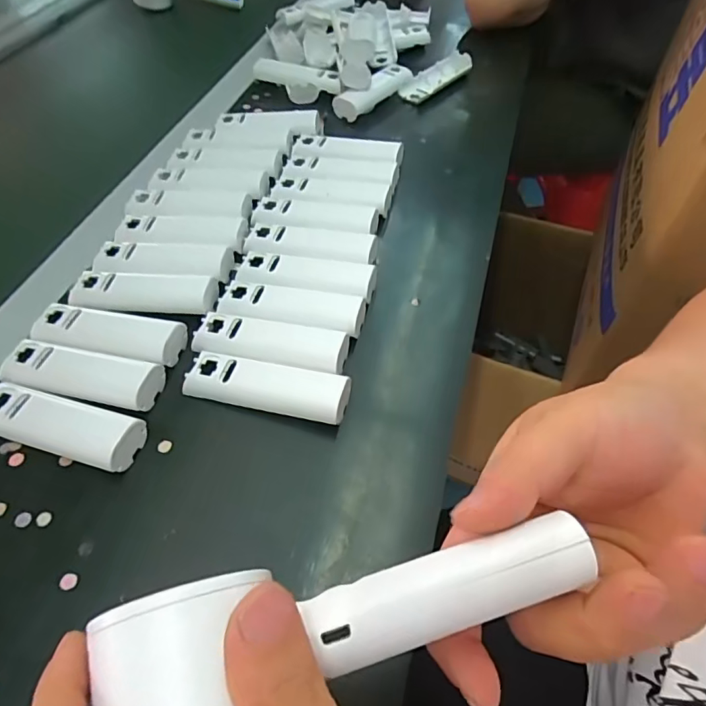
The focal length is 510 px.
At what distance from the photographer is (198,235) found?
40.1 centimetres

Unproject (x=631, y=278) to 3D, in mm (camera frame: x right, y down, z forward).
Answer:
(273, -73, 496)

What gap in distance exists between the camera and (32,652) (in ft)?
0.78

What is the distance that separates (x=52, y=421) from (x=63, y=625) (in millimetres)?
113

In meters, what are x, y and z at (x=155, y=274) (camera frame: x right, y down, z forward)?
(-0.148, -0.059, 0.379)

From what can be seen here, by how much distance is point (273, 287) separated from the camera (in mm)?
370

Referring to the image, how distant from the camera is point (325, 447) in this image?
30.7 centimetres

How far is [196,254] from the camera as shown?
1.269ft

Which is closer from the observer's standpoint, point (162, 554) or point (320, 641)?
point (320, 641)

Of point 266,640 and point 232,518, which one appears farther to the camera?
point 232,518

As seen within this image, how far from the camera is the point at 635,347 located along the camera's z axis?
0.52 metres

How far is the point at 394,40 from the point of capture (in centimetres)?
61.4

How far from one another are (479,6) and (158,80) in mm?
538

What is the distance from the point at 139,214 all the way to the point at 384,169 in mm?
214

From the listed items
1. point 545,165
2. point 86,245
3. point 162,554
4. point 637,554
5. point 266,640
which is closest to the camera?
point 266,640

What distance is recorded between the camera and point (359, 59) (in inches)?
21.86

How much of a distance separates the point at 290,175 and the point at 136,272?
0.17 m

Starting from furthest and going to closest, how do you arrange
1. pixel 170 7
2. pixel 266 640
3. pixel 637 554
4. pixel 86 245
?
pixel 170 7 > pixel 86 245 > pixel 637 554 > pixel 266 640

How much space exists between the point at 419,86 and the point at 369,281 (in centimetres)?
33.6

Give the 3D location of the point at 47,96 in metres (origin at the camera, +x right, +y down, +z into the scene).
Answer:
(-0.511, -0.430, 0.849)

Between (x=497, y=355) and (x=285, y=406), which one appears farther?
(x=497, y=355)

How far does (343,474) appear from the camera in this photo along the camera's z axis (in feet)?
0.97

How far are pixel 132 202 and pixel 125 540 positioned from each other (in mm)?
288
